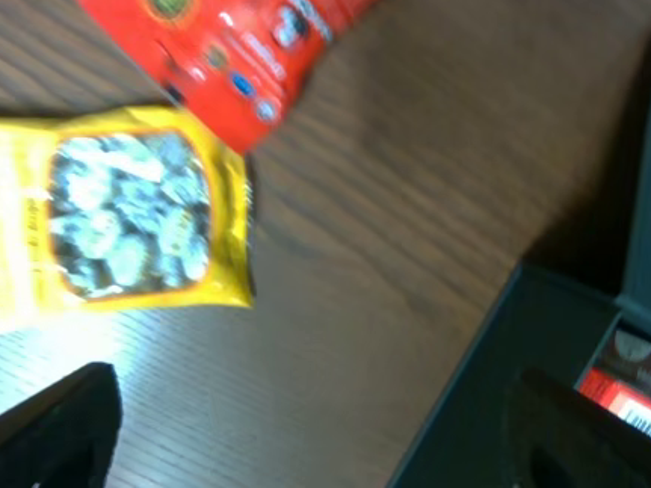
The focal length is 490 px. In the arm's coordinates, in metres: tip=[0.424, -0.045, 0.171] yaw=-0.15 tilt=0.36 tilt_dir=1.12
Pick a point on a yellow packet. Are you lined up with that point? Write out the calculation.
Yellow packet: pixel (79, 215)
Spot straight below the gripper: (271, 243)
Gap right in the picture ≈ -0.093 m
Gap up in the picture ≈ 0.018 m
Picture right, in the arm's axes = (cos(yaw), sin(yaw)) = (cos(-0.15), sin(-0.15)) = (0.989, -0.149)
Picture up, in the arm's axes = (-sin(yaw), cos(yaw)) = (0.149, 0.989)
Move = gap right × picture right + gap up × picture up = -0.093 × (0.989, -0.149) + 0.018 × (0.149, 0.989) = (-0.089, 0.032) m
Target = tip + move = (0.424, -0.045) + (-0.089, 0.032) = (0.335, -0.013) m
Length of the move = √((-0.089)² + 0.032²) = 0.095 m
Lined up (within 0.02 m)? 0.095 ≥ 0.02, so no
